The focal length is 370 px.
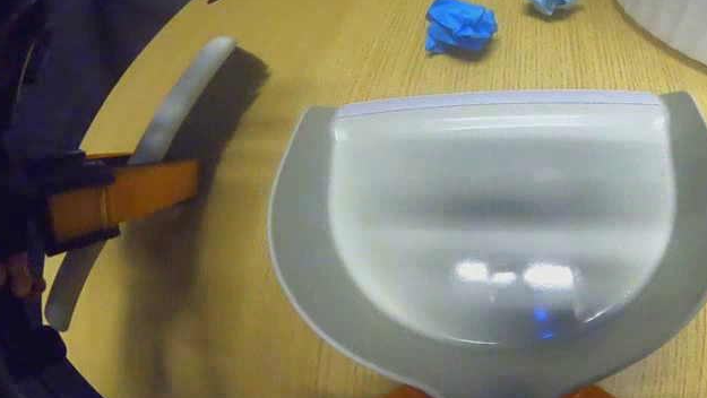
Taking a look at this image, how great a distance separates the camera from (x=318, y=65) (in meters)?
0.264

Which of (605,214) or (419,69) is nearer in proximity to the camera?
(605,214)

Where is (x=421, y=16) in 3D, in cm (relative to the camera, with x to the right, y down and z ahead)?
(3.9, -15.9, 24.7)

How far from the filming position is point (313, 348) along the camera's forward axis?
0.563ft

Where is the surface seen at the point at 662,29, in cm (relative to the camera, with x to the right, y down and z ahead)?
(17.6, -13.0, 14.3)

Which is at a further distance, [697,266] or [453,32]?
[453,32]

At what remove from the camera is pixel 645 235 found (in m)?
0.115

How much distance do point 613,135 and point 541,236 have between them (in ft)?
0.225

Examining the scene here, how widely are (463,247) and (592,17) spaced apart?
0.681ft

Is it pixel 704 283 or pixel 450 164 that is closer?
pixel 704 283

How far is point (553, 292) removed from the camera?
12.7 centimetres

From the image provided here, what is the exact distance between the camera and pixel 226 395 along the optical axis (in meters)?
0.186

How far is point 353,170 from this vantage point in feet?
0.644

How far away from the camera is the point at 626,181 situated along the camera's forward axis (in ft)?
0.418

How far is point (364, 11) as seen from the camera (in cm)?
27.9

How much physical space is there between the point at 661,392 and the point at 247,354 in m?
0.211

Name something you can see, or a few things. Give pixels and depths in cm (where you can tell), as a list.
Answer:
- grey dustpan (503, 215): 15.1 cm
- broom (192, 103)

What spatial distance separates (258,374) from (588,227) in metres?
0.193
